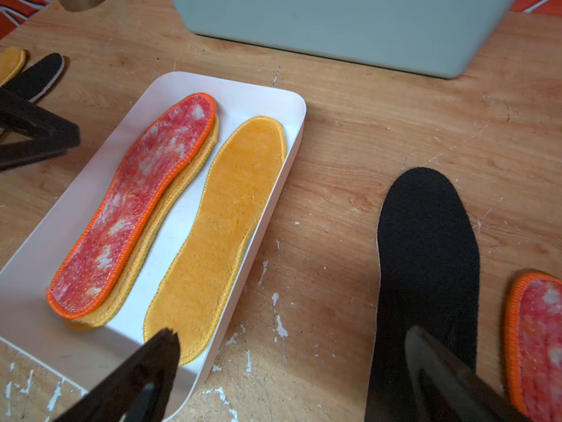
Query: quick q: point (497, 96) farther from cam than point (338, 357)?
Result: yes
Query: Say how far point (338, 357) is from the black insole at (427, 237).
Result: about 119 mm
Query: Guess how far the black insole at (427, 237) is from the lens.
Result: about 202 mm
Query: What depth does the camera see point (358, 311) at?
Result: about 190 mm
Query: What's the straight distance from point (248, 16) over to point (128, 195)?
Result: about 255 mm
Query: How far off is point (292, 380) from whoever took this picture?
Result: about 176 mm
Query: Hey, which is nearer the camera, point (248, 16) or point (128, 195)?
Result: point (128, 195)
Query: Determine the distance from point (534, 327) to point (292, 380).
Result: about 178 mm
